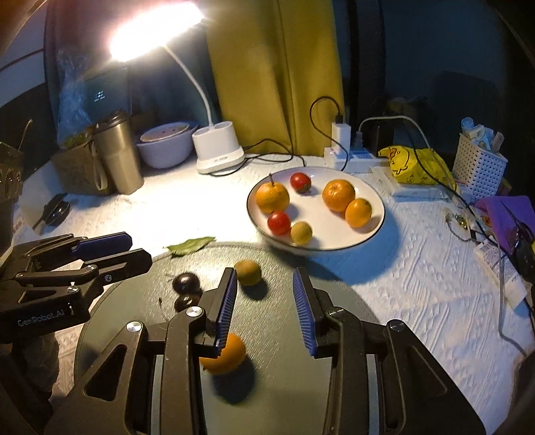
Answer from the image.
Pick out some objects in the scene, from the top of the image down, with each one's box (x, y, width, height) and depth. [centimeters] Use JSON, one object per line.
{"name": "white bowl", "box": [137, 122, 60, 47], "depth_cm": 36.9}
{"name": "yellow plastic package", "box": [378, 145, 77, 43], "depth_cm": 27.2}
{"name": "white plate", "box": [247, 167, 138, 88], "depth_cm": 23.9}
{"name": "red cherry tomato", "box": [290, 172, 21, 22], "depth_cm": 29.3}
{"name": "orange fruit", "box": [322, 179, 33, 34], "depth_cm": 24.5}
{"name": "orange fruit", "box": [255, 181, 35, 32], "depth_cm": 25.1}
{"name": "orange fruit", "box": [345, 198, 27, 30], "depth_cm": 22.1}
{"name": "red cherry tomato", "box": [267, 211, 24, 24], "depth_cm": 23.0}
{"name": "green round fruit", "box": [290, 221, 23, 25], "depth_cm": 21.7}
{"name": "green leaf", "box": [166, 237, 50, 20], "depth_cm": 24.1}
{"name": "round green placemat", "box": [74, 243, 304, 192], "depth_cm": 11.6}
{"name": "green round fruit", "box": [234, 260, 27, 26], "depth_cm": 18.2}
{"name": "dark purple fruit", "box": [172, 272, 30, 23], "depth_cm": 17.4}
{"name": "dark purple fruit", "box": [174, 293, 26, 20], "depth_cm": 15.8}
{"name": "orange fruit", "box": [199, 333, 47, 42], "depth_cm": 12.2}

